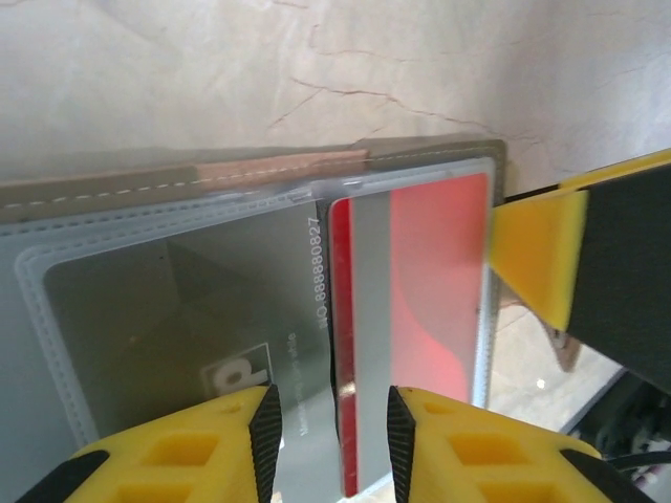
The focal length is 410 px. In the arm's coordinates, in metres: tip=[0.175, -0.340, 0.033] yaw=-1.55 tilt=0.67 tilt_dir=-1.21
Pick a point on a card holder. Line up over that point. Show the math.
Card holder: at (154, 306)
Where the gripper would land: (318, 397)
Error right in the image: about -0.033 m
Error up in the image: about 0.031 m
Image right, in the arm's axes = (cos(yaw), sin(yaw)) = (cos(-1.55), sin(-1.55)) = (0.021, -1.000)
Image up, in the arm's axes = (-sin(yaw), cos(yaw)) = (1.000, 0.021)
Move = error right * image right + error up * image up = -0.033 * (0.021, -1.000) + 0.031 * (1.000, 0.021) = (0.030, 0.034) m
New position = tip + move = (0.175, -0.340) + (0.030, 0.034) = (0.205, -0.306) m
Length of the move = sqrt(0.030^2 + 0.034^2) = 0.045 m
Already lined up (within 0.02 m)? 0.045 >= 0.02, so no
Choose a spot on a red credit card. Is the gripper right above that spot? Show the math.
Red credit card: at (409, 243)
Where the gripper would land: (318, 397)
Error right in the image: about 0.027 m
Error up in the image: about 0.034 m
Image right, in the arm's axes = (cos(yaw), sin(yaw)) = (cos(-1.55), sin(-1.55)) = (0.021, -1.000)
Image up, in the arm's axes = (-sin(yaw), cos(yaw)) = (1.000, 0.021)
Move = error right * image right + error up * image up = 0.027 * (0.021, -1.000) + 0.034 * (1.000, 0.021) = (0.035, -0.026) m
New position = tip + move = (0.175, -0.340) + (0.035, -0.026) = (0.210, -0.366) m
Length of the move = sqrt(0.035^2 + (-0.026)^2) = 0.044 m
Lined up (within 0.02 m)? 0.044 >= 0.02, so no
